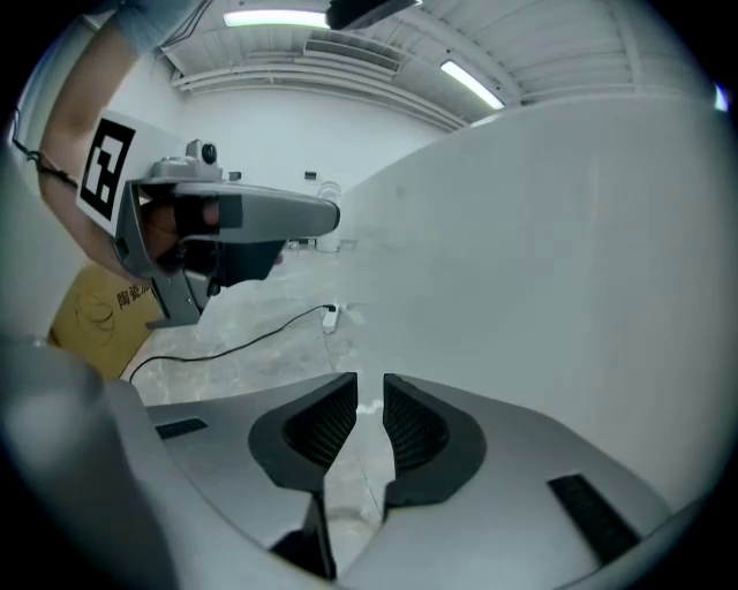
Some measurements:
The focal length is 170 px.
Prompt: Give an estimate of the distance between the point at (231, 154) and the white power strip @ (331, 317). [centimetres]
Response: 311.0

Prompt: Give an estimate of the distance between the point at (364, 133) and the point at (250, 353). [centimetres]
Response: 338.3

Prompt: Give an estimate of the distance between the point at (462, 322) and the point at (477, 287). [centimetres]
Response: 5.5

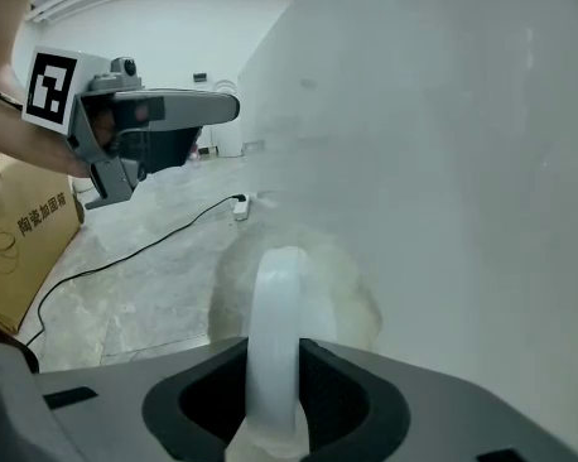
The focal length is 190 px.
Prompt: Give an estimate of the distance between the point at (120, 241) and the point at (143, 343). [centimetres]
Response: 53.7

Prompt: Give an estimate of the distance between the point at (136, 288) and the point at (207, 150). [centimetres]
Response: 276.1

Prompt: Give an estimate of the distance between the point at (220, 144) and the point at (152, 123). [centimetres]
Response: 238.6

